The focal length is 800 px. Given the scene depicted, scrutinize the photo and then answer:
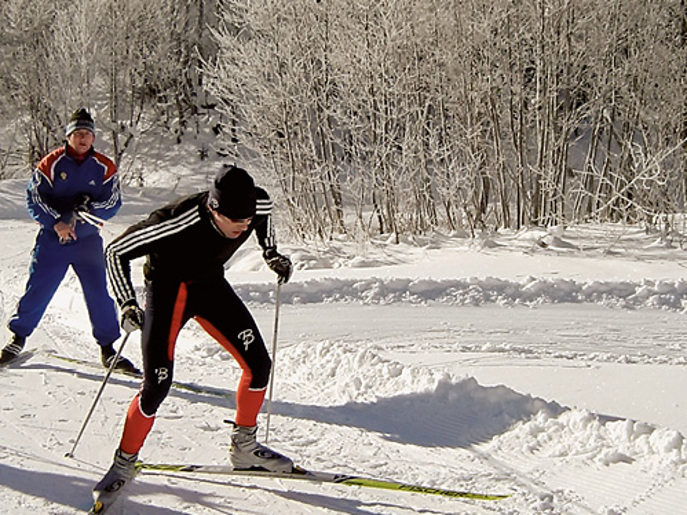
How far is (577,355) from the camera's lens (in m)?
6.83

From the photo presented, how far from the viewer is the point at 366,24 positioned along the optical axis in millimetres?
13440

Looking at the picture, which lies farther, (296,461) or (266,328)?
(266,328)

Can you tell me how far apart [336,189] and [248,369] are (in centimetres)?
1028

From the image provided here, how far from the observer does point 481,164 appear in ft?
45.7

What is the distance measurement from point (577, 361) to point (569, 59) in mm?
7541

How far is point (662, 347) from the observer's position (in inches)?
278

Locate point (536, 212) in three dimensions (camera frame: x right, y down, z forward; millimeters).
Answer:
(3249, -752, 13578)

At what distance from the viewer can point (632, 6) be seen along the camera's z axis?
518 inches

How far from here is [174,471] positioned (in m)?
4.51

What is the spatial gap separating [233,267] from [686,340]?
21.6ft

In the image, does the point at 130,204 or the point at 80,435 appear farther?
the point at 130,204

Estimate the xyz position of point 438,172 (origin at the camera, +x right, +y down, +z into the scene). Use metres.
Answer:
(1.60, -1.42, 13.58)

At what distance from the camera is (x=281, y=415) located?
569 cm

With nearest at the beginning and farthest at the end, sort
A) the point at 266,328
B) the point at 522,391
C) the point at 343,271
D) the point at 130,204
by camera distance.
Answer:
the point at 522,391, the point at 266,328, the point at 343,271, the point at 130,204

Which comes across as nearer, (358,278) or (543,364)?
(543,364)

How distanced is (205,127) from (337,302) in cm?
2506

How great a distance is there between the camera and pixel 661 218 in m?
11.9

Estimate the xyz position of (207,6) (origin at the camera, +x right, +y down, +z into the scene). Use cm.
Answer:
(-563, -1037, 3339)

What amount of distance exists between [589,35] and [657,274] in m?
5.60

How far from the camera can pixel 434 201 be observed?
1438cm

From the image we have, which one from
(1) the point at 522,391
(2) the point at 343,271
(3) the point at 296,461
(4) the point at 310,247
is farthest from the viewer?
(4) the point at 310,247

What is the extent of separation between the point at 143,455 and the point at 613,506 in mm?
2705
